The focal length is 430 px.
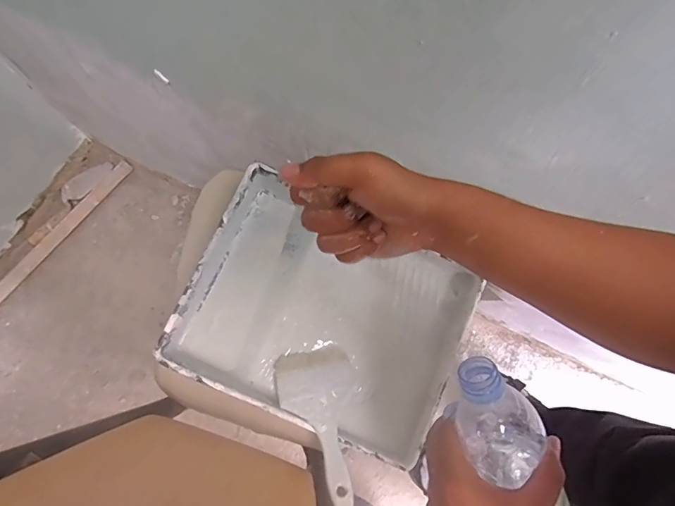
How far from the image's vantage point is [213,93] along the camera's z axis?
605 mm

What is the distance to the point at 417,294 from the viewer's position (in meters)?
0.61

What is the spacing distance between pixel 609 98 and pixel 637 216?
0.17 m

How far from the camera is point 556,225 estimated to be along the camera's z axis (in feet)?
1.04

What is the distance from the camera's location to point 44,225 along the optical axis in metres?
1.16

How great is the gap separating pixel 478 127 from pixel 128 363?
1.04 meters

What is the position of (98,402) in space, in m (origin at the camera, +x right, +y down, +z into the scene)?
(-0.590, 0.369, 1.067)

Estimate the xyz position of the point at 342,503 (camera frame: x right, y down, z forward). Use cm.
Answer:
(0.5, 27.9, 48.2)

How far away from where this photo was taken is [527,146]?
0.42 metres

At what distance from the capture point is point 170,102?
0.70 meters

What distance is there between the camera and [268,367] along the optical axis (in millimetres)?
576

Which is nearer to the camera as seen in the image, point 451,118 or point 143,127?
point 451,118

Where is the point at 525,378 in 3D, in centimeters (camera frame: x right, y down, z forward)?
(48.2, 32.0, 110.6)

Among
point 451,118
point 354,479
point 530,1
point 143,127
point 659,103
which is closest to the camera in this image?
point 530,1

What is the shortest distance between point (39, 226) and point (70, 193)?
0.387ft

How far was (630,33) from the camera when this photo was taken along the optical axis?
0.27m

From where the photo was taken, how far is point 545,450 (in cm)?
33.9

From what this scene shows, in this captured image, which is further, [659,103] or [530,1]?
[659,103]

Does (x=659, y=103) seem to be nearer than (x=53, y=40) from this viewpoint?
Yes

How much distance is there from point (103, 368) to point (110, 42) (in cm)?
82.0

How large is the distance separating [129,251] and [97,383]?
0.34 metres

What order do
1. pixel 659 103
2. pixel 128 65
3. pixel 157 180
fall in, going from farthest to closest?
pixel 157 180, pixel 128 65, pixel 659 103

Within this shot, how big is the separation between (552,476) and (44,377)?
1217 mm
